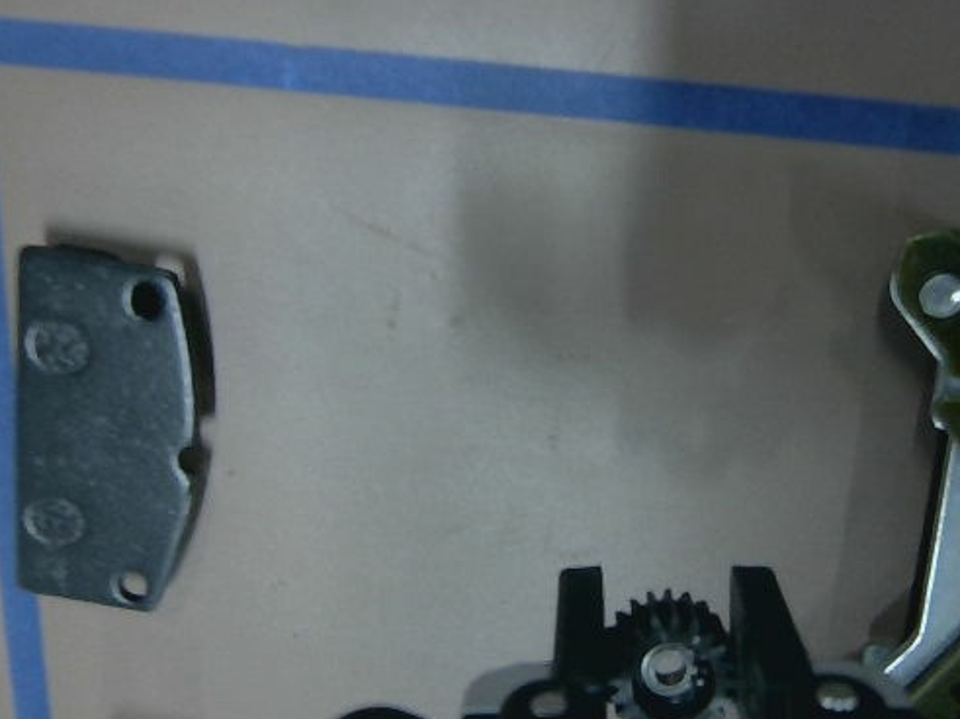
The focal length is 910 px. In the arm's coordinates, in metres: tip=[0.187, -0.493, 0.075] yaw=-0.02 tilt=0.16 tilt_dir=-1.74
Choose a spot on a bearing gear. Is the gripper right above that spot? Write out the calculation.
Bearing gear: at (671, 686)
Spot straight below the gripper: (666, 623)
Offset right in the image ≈ 0.000 m
Offset up in the image ≈ 0.000 m
Image right, in the arm's axes = (cos(yaw), sin(yaw)) = (cos(-0.02), sin(-0.02)) = (1.000, -0.020)
Image up, in the arm's axes = (-sin(yaw), cos(yaw)) = (0.020, 1.000)
Move = offset right × image right + offset up × image up = 0.000 × (1.000, -0.020) + 0.000 × (0.020, 1.000) = (0.000, 0.000) m
Target = tip + move = (0.187, -0.493) + (0.000, 0.000) = (0.187, -0.493) m
Distance to move = √(0.000² + 0.000²) = 0.000 m
Lined up (within 0.02 m)? 0.000 < 0.02, so yes
